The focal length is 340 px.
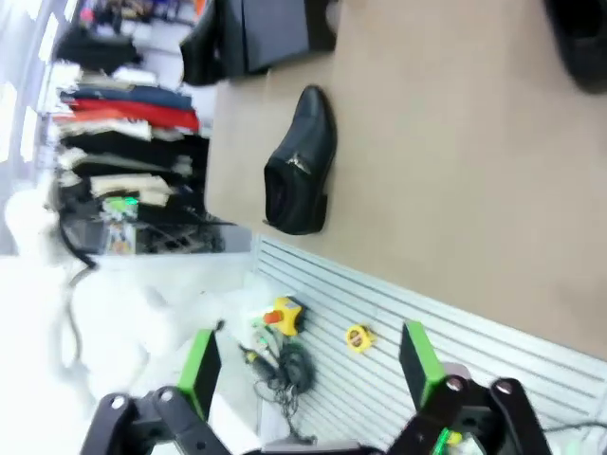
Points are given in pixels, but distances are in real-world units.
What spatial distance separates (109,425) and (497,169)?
0.43m

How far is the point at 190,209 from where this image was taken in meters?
2.89

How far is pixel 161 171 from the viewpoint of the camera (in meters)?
1.79

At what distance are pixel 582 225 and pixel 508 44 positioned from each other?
23.7cm

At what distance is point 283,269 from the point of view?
95.9 cm

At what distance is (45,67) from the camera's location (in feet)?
11.03

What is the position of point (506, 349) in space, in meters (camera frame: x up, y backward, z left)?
(-0.184, -0.464, -0.329)

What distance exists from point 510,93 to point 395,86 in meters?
0.18

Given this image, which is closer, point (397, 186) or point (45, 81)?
point (397, 186)

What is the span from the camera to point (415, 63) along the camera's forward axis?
1.460 feet

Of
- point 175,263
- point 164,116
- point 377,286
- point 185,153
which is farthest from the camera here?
point 175,263

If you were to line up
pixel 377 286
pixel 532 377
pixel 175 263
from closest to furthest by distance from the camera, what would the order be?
pixel 532 377, pixel 377 286, pixel 175 263

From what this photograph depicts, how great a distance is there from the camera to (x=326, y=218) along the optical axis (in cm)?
60.9

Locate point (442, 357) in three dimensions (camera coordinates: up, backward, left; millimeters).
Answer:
(-223, -563, -255)

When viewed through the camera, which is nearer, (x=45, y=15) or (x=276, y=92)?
(x=276, y=92)

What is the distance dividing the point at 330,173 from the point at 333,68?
199mm

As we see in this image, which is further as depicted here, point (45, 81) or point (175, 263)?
point (45, 81)

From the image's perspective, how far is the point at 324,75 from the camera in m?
0.60

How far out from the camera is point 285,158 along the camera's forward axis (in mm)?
562

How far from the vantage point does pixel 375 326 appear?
699 millimetres

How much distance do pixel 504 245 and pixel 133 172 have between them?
72.53 inches

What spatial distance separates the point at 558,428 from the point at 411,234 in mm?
403

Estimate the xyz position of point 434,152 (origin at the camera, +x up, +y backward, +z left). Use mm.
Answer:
(111, -433, -179)
